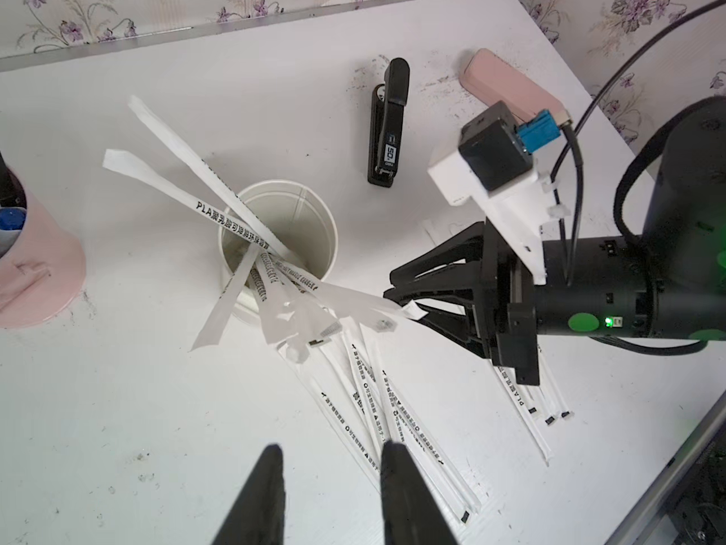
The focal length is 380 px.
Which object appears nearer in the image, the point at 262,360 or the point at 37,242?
the point at 37,242

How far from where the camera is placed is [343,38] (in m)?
0.535

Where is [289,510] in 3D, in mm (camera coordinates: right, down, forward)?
(-65, 194, 341)

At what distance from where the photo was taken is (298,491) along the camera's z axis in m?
0.347

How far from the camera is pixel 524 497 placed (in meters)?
0.415

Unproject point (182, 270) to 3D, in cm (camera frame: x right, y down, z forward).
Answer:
(-18.0, -0.2, 36.9)

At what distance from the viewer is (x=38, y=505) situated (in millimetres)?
286

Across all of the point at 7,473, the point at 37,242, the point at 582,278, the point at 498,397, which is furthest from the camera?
the point at 498,397

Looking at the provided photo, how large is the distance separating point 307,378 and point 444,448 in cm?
15.6

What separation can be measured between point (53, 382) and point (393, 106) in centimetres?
43.2

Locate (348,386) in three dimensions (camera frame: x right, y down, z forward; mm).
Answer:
(-16, 106, 387)

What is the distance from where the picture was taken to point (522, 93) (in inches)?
22.56

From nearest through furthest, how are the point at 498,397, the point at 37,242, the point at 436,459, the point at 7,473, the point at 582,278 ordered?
the point at 582,278 < the point at 37,242 < the point at 7,473 < the point at 436,459 < the point at 498,397

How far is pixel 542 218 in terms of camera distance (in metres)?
0.216

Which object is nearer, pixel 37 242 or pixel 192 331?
pixel 37 242

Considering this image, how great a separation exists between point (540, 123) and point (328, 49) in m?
0.422

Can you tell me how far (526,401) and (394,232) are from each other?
0.232 meters

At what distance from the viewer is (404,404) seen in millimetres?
401

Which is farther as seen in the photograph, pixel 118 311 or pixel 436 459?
pixel 436 459

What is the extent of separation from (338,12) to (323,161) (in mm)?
263

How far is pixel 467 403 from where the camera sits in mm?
426

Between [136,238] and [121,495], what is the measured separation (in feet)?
0.689

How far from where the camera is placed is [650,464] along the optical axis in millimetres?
479
